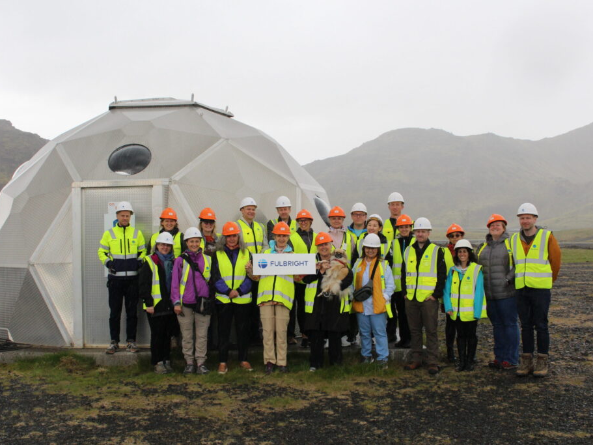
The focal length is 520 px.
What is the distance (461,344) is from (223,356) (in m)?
3.41

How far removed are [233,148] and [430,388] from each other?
5126 mm

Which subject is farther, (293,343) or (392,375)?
(293,343)

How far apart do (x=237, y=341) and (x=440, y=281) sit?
9.81ft

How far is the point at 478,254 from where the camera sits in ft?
25.9

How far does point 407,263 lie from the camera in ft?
24.5

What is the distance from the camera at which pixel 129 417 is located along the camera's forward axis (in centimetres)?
558

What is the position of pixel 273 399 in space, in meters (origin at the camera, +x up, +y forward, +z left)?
(-2.10, 6.14, 0.28)

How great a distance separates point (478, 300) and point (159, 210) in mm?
4893

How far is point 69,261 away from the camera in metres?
8.15

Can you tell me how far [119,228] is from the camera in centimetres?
749

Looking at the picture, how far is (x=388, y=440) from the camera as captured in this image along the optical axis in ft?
16.4

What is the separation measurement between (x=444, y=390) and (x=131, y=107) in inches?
287

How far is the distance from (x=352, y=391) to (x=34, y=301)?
5223 millimetres

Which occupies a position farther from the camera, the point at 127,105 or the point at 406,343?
the point at 127,105

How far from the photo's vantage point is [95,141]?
8886 mm

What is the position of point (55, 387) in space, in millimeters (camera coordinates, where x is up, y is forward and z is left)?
(-2103, 6551, 3076)

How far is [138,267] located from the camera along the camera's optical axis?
297 inches

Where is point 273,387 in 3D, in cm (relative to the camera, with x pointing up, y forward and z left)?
(-211, 663, 29)

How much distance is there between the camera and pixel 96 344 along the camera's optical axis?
8.05 meters

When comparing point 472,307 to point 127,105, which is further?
point 127,105
